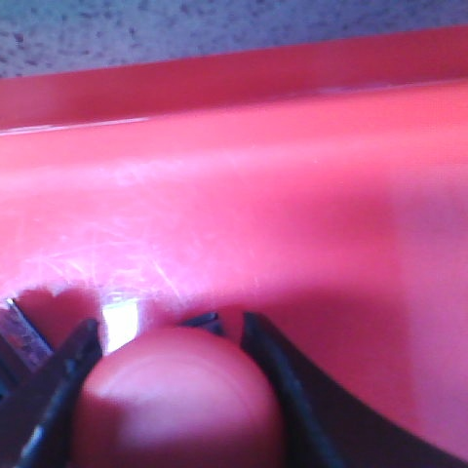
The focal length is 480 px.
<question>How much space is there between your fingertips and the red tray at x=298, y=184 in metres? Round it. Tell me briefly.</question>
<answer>Estimated at 0.07 m.</answer>
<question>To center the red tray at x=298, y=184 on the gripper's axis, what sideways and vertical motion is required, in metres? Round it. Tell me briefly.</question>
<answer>Go 0.04 m right and 0.03 m up.</answer>
